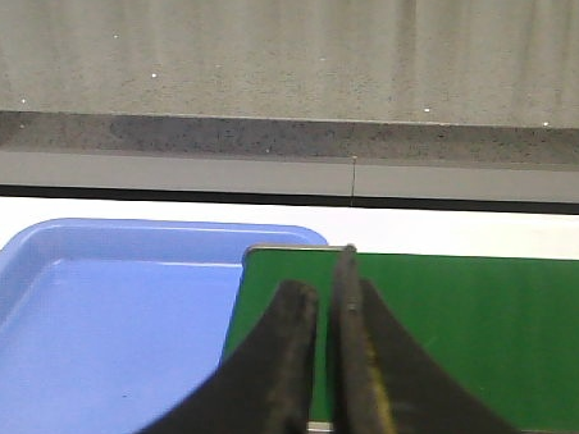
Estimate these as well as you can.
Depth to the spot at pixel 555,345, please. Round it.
about 36 cm
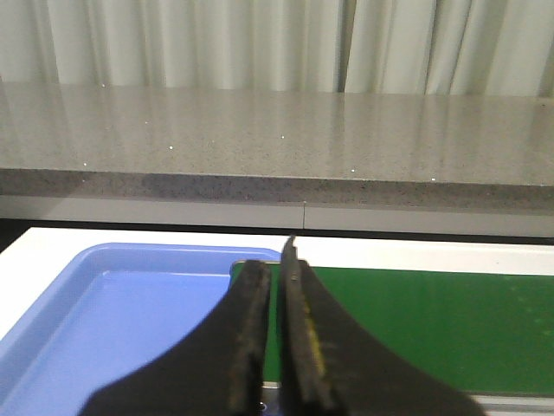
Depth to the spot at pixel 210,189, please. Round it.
about 62 cm
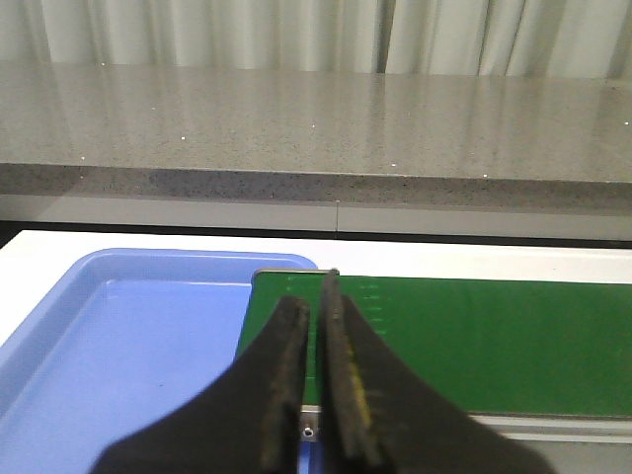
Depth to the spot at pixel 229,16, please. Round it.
about 112 cm
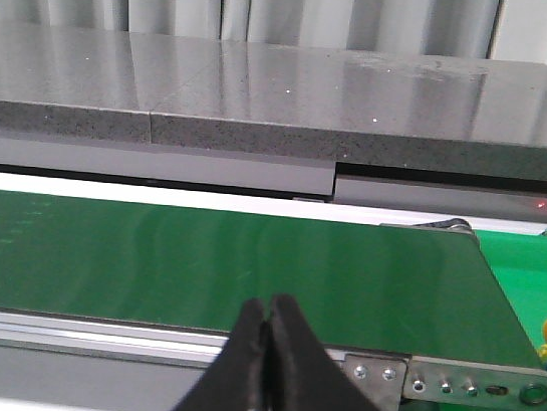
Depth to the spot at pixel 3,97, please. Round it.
about 58 cm
